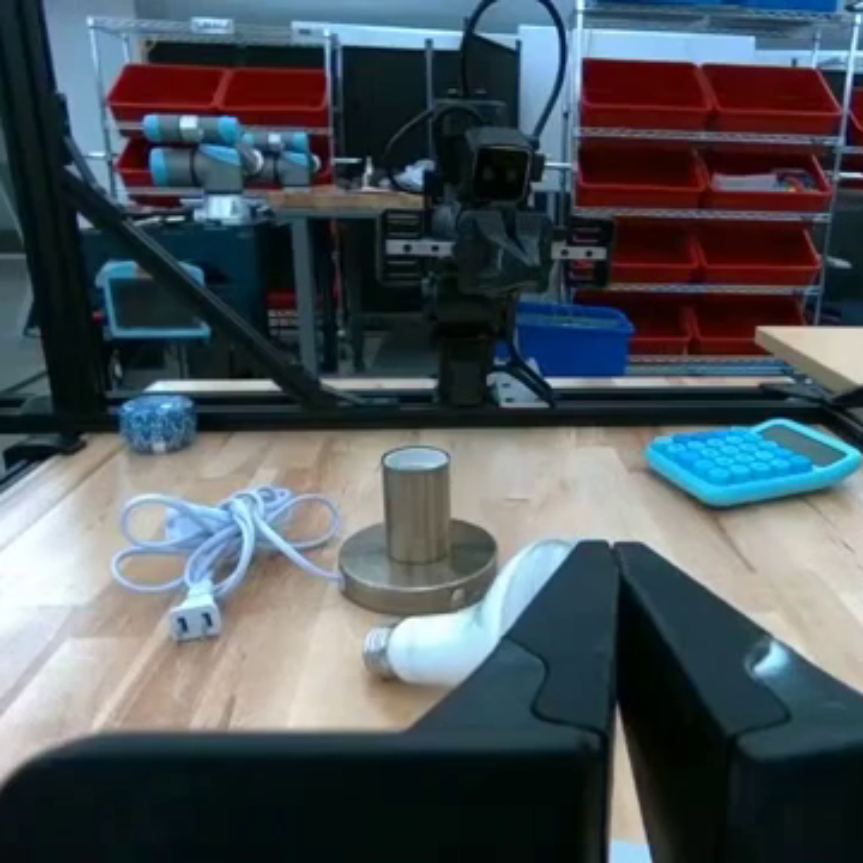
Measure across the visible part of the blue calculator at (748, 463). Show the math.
Actual size ~ 15.9 cm
Edges: (662, 476), (850, 448)
Size in pixels = sqrt((850 - 662)**2 + (476 - 448)**2) = 190 px
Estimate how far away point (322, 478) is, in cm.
61.8
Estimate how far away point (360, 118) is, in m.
2.710
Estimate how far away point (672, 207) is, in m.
3.023
